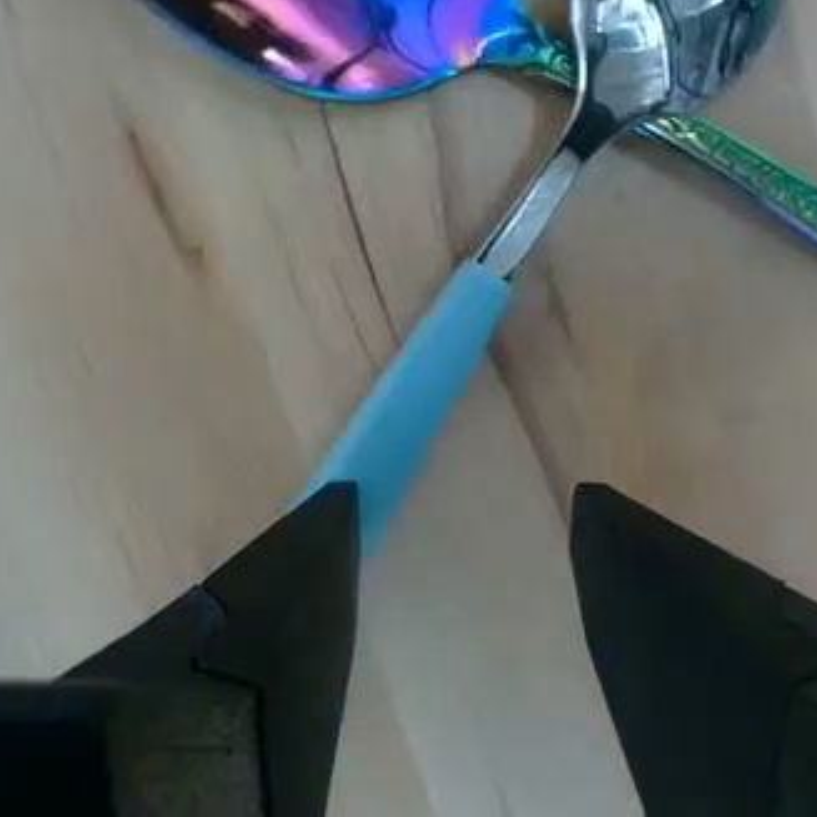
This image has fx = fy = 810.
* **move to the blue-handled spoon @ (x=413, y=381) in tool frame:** 7 millimetres to the left, 16 millimetres up, 10 millimetres forward
